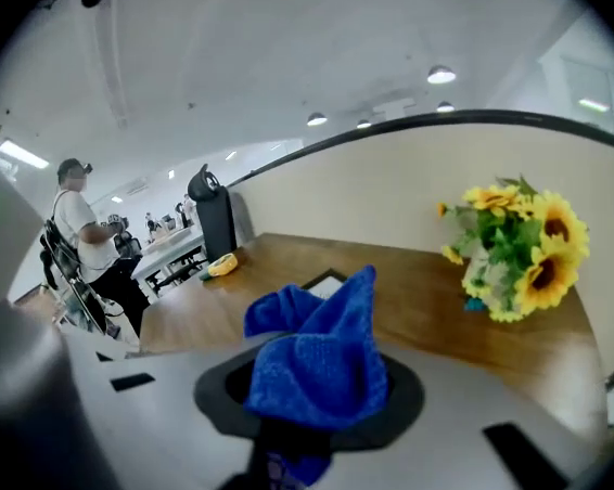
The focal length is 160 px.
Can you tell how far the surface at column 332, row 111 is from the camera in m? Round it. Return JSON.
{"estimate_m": 4.4}
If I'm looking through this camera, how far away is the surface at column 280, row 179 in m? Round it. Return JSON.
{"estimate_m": 0.5}
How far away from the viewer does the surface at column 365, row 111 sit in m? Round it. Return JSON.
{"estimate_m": 4.4}
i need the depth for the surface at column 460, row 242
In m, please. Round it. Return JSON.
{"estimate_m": 0.2}
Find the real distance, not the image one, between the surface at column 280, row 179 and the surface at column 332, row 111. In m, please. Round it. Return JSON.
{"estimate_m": 5.7}
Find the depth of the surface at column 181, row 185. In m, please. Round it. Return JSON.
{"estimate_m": 3.5}
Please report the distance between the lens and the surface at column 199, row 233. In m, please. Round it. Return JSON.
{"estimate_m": 1.3}
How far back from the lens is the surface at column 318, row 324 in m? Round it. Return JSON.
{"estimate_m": 0.1}
